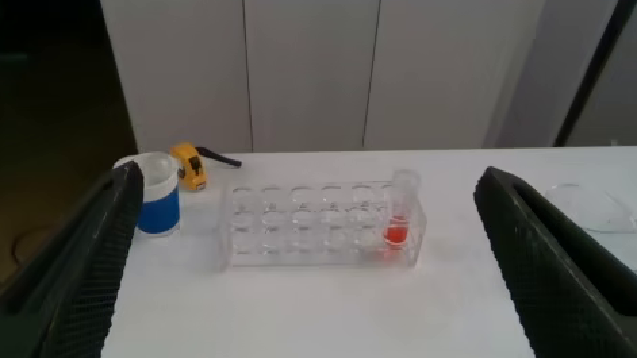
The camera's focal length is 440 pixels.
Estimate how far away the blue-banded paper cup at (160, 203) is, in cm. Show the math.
True span ≈ 10.9 cm
Endpoints: (142, 154), (171, 232)
Span in the image = sqrt((171 - 142)^2 + (232 - 154)^2) = 83 px
Distance from the camera = focal length * true span / span in the image = 440 * 10.9 / 83 = 57.8 cm
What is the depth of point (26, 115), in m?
2.403
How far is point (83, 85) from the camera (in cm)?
263.7
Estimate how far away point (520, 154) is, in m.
0.687
